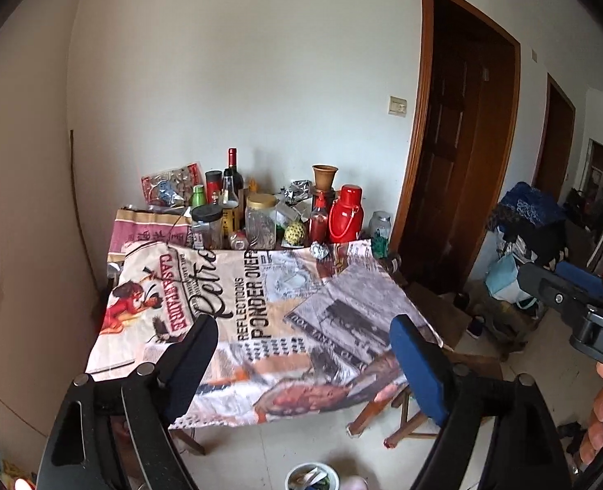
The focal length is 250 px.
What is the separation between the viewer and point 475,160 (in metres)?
1.388

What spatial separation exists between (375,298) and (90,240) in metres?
1.212

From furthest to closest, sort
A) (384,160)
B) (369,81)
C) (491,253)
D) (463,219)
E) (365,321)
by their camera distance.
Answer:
1. (463,219)
2. (491,253)
3. (384,160)
4. (369,81)
5. (365,321)

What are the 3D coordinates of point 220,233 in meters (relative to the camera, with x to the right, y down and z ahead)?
(-0.238, -0.034, 0.713)

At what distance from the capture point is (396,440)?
759 millimetres

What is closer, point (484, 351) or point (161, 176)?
point (161, 176)

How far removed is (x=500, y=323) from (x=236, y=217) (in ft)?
5.801

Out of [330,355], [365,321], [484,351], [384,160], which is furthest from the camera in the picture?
[484,351]

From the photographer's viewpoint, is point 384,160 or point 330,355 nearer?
point 330,355

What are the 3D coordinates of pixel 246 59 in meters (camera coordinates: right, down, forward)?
(-0.200, -0.677, 0.719)

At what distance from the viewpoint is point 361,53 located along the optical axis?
0.781 meters

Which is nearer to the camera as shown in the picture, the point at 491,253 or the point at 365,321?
the point at 365,321

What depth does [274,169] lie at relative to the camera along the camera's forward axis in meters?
0.968

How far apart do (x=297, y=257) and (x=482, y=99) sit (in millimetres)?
1695

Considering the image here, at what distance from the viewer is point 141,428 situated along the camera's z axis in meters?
0.043

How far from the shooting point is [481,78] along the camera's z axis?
111.6cm

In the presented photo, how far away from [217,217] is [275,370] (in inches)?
16.85

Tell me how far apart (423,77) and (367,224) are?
0.782 metres

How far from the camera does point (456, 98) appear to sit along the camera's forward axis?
1.365m

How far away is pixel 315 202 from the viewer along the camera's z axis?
79.9 cm

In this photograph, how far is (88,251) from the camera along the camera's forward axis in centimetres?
88.4

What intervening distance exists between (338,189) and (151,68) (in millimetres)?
939

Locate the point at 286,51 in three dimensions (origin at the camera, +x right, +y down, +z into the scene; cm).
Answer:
(-5.9, -72.2, 73.2)
